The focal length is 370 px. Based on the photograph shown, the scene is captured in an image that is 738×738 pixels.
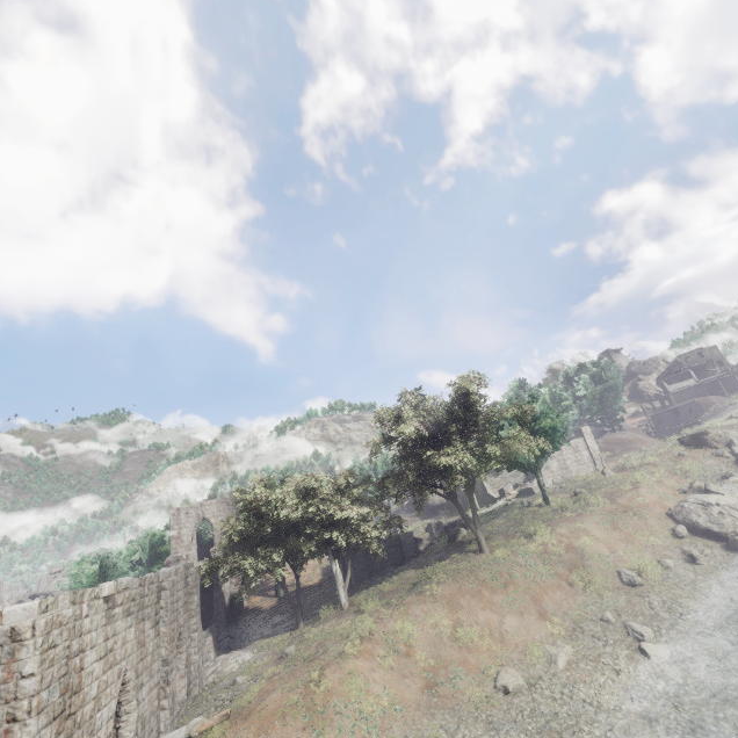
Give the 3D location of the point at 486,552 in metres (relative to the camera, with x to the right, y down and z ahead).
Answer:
(7.58, 11.94, 23.79)

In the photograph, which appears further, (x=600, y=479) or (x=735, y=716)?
(x=600, y=479)

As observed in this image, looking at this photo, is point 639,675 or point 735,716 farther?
point 639,675

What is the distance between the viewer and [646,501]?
90.0 ft

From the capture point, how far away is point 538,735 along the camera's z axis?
12760 millimetres

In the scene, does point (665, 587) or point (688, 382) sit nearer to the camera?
point (665, 587)

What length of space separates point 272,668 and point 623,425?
70739 millimetres

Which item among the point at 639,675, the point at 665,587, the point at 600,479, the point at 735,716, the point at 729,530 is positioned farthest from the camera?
the point at 600,479

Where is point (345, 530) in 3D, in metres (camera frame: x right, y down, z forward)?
(-1.51, 10.49, 23.75)

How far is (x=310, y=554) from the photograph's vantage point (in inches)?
987

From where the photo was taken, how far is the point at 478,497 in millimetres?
48717

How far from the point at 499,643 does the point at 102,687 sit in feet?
52.6

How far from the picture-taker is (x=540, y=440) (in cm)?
2576

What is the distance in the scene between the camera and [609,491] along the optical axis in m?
30.1

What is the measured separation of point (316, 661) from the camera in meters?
16.5

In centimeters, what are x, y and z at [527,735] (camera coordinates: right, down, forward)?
(549, 1275, 1281)

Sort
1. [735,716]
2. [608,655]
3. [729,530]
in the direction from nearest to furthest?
[735,716] < [608,655] < [729,530]

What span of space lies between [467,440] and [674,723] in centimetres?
1527

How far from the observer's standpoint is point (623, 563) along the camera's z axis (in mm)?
21915

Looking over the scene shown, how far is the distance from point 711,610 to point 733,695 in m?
5.83

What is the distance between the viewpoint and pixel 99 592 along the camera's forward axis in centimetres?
1159

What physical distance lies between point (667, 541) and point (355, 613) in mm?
20436

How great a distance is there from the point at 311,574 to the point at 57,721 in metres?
35.2
